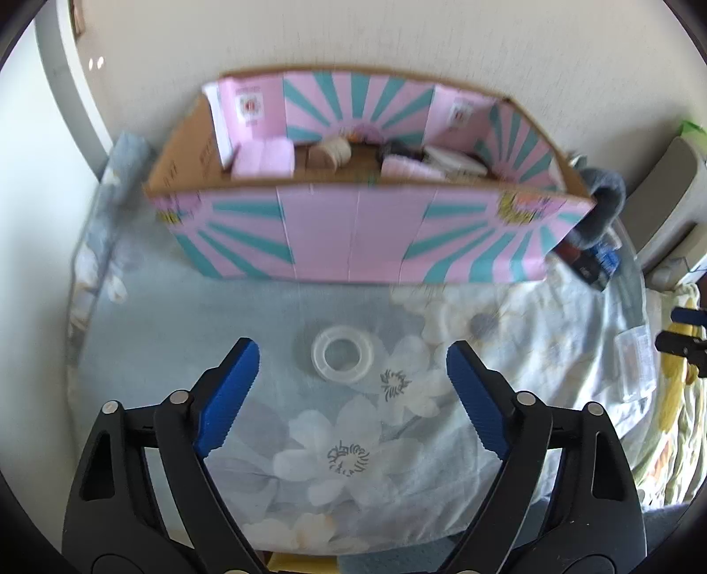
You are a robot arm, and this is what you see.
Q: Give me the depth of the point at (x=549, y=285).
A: 23.6cm
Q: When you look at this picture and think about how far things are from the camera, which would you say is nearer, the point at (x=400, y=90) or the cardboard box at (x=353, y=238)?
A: the cardboard box at (x=353, y=238)
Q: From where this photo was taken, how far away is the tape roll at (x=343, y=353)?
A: 19.0cm
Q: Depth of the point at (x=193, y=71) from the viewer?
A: 19.5cm
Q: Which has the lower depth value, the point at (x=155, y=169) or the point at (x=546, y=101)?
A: the point at (x=155, y=169)
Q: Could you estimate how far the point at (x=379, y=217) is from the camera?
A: 15.4cm
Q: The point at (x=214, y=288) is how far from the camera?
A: 20.4cm
